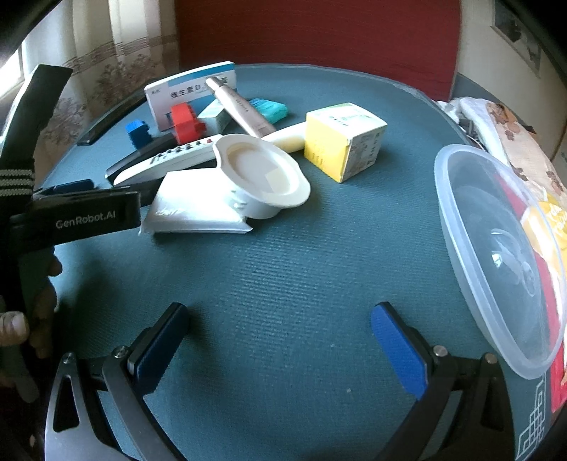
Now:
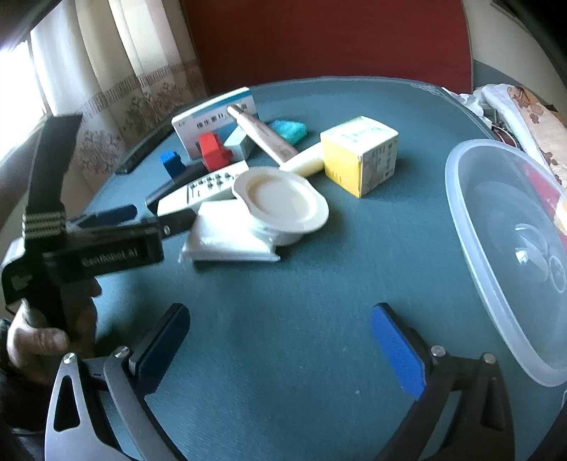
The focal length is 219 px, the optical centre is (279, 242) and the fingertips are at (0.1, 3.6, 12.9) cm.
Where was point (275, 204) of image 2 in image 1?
[255, 175]
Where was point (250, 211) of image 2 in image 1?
[230, 177]
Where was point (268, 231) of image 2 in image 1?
[246, 201]
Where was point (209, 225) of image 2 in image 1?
[176, 195]
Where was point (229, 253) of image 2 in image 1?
[197, 223]
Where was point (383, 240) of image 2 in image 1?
[365, 229]
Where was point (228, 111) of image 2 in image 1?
[206, 83]
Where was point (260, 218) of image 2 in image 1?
[240, 186]
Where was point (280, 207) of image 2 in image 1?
[260, 178]
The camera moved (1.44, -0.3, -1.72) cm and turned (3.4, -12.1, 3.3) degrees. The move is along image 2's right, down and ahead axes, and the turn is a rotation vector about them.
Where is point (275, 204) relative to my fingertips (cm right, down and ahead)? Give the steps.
Match in image 1: (255, 175)
Lens distortion: small
Without the rotation = (255, 175) rotated by (-3.4, 12.1, -3.3) degrees = (298, 189)
Shift in x = 298 − 275 = 23 px
Pixels from centre = 298 − 279 = 19 px
Depth = (focal length × move right − pixels from centre × move ahead) / shift = (219 × 1.44 − 19 × (-1.72)) / 23 = (315.36 − (-32.68)) / 23 = 348.04 / 23 = 15.1 cm
Right of the camera = (x − centre x) × depth / focal length = (275 − 279) × 15.1 / 219 = -0.3 cm
Down from the camera = (y − centre y) × depth / focal length = (204 − 242) × 15.1 / 219 = -2.6 cm
From the fingertips = (right, down, depth) − fingertips = (-0.3, -2.6, 15.1) − (0.1, 3.6, 12.9) = (-0.4, -6.2, 2.2) cm
Would the fingertips close on that exact spot? no
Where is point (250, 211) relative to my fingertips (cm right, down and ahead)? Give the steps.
Match in image 1: (230, 177)
Lens distortion: small
Without the rotation = (230, 177) rotated by (-3.4, 12.1, -3.3) degrees = (274, 194)
Shift in x = 274 − 250 = 24 px
Pixels from centre = 274 − 279 = -5 px
Depth = (focal length × move right − pixels from centre × move ahead) / shift = (219 × 1.44 − (-5) × (-1.72)) / 24 = (315.36 − 8.6) / 24 = 306.76 / 24 = 12.8 cm
Right of the camera = (x − centre x) × depth / focal length = (250 − 279) × 12.8 / 219 = -1.7 cm
Down from the camera = (y − centre y) × depth / focal length = (211 − 242) × 12.8 / 219 = -1.8 cm
From the fingertips = (right, down, depth) − fingertips = (-1.7, -1.8, 12.8) − (0.1, 3.6, 12.9) = (-1.8, -5.4, -0.1) cm
Would the fingertips close on that exact spot? no
